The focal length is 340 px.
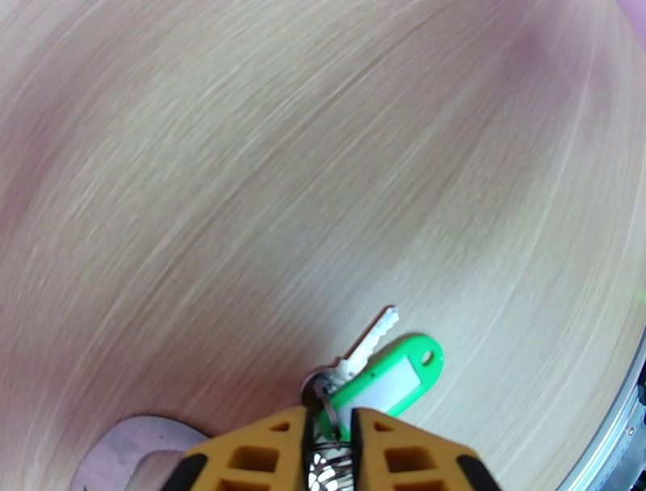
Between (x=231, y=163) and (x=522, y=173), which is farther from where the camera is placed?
(x=522, y=173)

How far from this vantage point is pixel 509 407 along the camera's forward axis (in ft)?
0.405

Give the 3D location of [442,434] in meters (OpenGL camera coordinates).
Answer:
(0.043, -0.070, -0.113)

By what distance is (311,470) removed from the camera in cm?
9.5

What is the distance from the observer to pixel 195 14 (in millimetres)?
77

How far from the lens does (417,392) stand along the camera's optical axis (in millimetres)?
106

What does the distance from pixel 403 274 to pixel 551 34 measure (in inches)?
6.38

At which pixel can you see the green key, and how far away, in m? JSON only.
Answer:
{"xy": [386, 386], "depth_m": 0.102}

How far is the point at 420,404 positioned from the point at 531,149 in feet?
0.358

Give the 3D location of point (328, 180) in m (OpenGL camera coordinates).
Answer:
(-0.001, 0.020, -0.093)

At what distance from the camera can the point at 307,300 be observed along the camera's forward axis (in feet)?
0.308

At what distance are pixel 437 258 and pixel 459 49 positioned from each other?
3.15 inches

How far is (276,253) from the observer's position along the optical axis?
9.1 centimetres

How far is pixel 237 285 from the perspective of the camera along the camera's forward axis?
88 mm

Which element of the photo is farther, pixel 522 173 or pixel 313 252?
pixel 522 173

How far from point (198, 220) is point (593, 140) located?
0.192 meters

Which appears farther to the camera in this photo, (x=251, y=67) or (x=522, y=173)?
(x=522, y=173)

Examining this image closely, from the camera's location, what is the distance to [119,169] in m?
0.077
